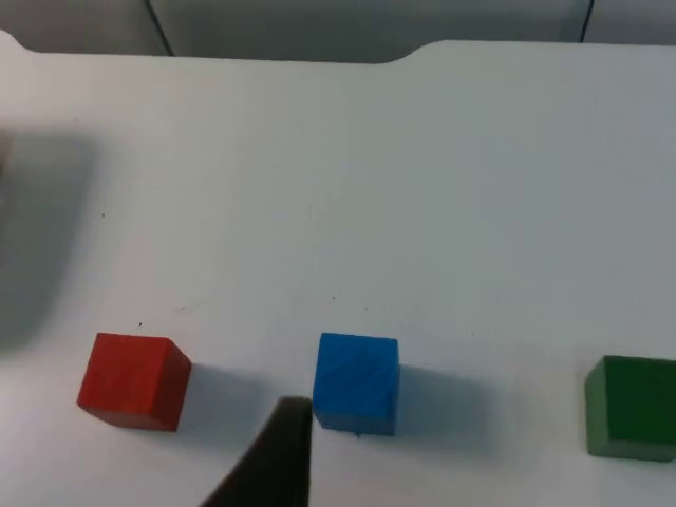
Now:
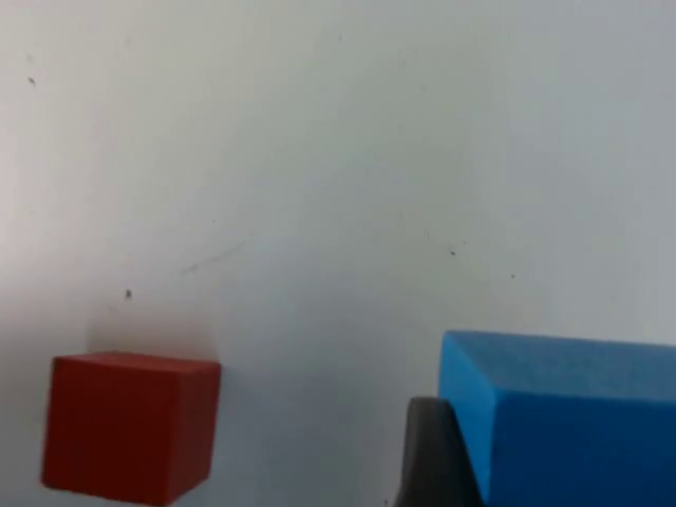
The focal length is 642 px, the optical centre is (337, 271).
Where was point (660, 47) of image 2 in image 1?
[442, 196]
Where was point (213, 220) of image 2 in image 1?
[197, 281]
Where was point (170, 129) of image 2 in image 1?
[178, 234]
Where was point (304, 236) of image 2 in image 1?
[249, 289]
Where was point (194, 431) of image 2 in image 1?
[172, 386]
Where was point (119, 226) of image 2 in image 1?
[140, 285]
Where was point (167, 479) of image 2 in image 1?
[154, 397]
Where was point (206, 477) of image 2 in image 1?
[174, 431]
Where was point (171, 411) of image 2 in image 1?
[161, 359]
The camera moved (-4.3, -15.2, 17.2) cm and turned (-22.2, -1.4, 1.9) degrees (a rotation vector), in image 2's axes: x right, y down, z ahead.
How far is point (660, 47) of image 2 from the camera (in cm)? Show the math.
In image 1: (442, 196)
Lens distortion: small
Corrected for the turn = (442, 196) rotated by (22.2, 1.4, -1.9) degrees = (466, -88)
Disparity in x = 466 - 660 = -194 px
Pixels from centre = 466 - 337 = 129 px
Depth = (focal length * move right - pixels from centre * move ahead) / disparity = (642 * (-4.3) - 129 * 17.2) / (-194) = (-2760.6 - 2218.8) / (-194) = -4979.4 / (-194) = 25.7 cm
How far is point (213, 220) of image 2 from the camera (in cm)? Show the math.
In image 1: (197, 281)
Lens distortion: small
Corrected for the turn = (197, 281) rotated by (22.2, 1.4, -1.9) degrees = (200, 26)
Disparity in y = 26 - 220 = -194 px
Pixels from centre = 26 - 271 = -245 px
Depth = (focal length * move down - pixels from centre * move ahead) / disparity = (642 * (-15.2) - (-245) * 17.2) / (-194) = (-9758.4 - (-4214)) / (-194) = -5544.4 / (-194) = 28.6 cm
